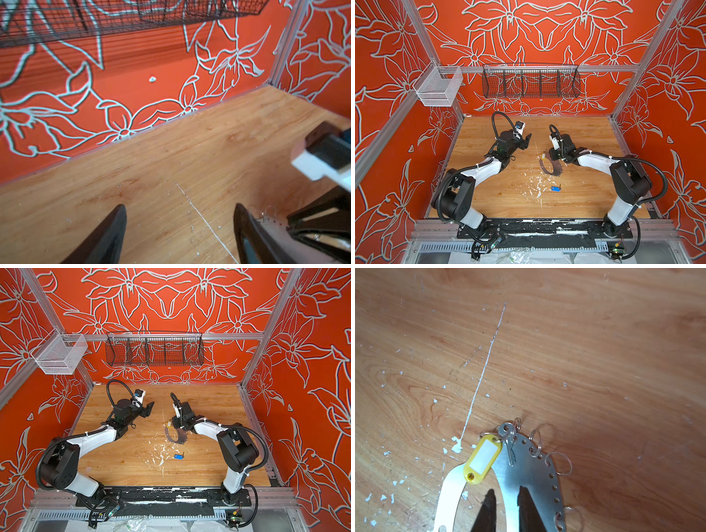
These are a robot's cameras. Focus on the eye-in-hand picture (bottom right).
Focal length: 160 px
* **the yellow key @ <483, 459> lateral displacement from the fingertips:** Left 2.2 cm.
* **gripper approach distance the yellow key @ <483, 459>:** 5.8 cm.
